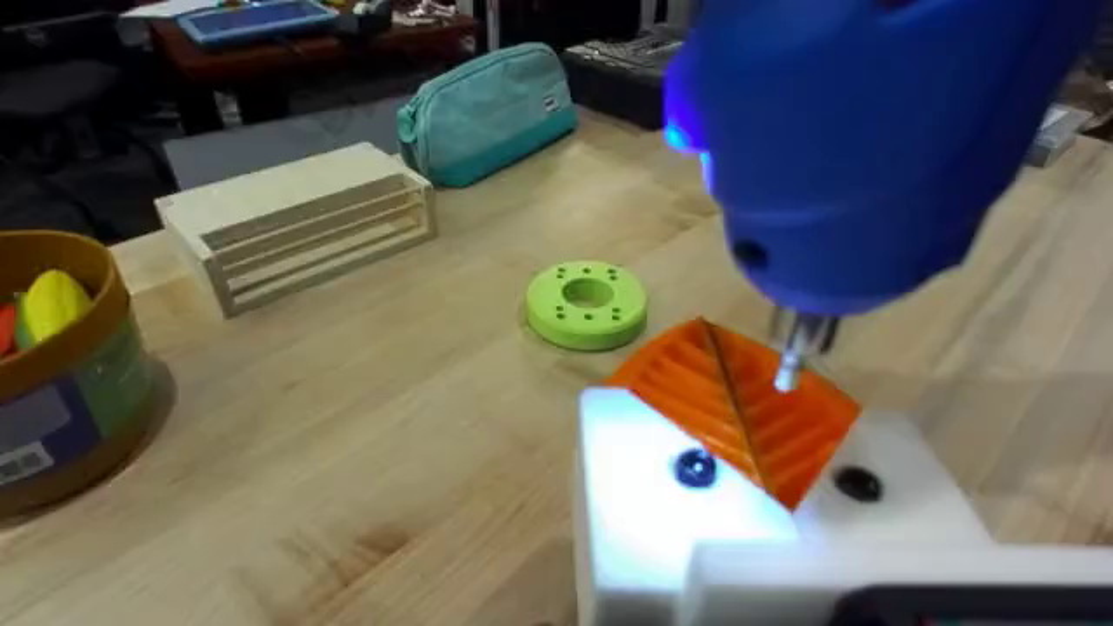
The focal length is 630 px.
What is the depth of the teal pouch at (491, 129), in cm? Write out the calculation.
Physical span ≈ 10.4 cm
Endpoints: (460, 67), (508, 164)
Apparent span = √((508 − 460)² + (164 − 67)²) = 108 px
Depth = focal length × physical span ÷ apparent span = 630 × 10.4 ÷ 108 = 60.7 cm
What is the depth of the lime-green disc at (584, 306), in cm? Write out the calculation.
Physical span ≈ 8.5 cm
Endpoints: (526, 306), (646, 306)
Apparent span = 646 − 526 = 120 px
Depth = focal length × physical span ÷ apparent span = 630 × 8.5 ÷ 120 = 44.6 cm
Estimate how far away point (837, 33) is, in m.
0.071
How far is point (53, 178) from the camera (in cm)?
257.6
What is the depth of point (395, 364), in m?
0.425
